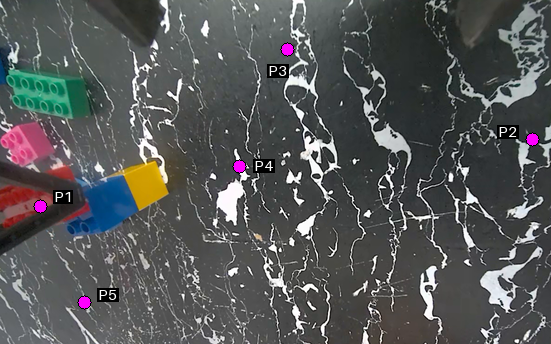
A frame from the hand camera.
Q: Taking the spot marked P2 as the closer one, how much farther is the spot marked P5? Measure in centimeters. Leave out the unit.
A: 24.4
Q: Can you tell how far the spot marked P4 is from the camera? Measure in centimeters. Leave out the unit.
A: 27.4
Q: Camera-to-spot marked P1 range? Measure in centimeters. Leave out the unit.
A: 21.6
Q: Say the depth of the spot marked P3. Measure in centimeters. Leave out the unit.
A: 23.0
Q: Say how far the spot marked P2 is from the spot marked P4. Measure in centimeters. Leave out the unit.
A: 21.3
